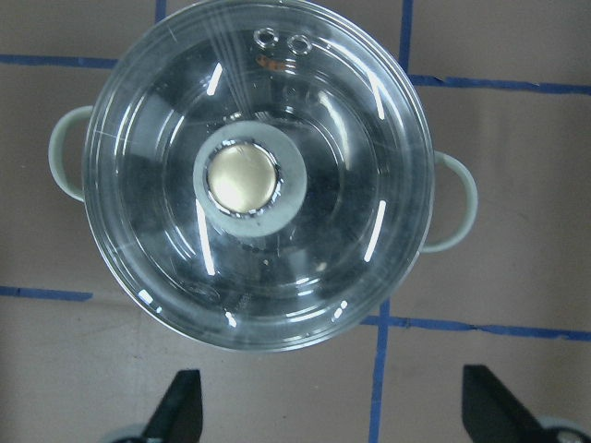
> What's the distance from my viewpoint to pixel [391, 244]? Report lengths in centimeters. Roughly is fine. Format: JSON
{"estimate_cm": 30}
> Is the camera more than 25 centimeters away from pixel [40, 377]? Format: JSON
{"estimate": true}
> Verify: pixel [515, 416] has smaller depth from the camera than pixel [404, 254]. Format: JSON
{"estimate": true}
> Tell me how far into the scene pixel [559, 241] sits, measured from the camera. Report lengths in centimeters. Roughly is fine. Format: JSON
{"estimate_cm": 42}
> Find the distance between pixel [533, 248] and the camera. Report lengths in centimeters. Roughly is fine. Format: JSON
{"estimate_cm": 42}
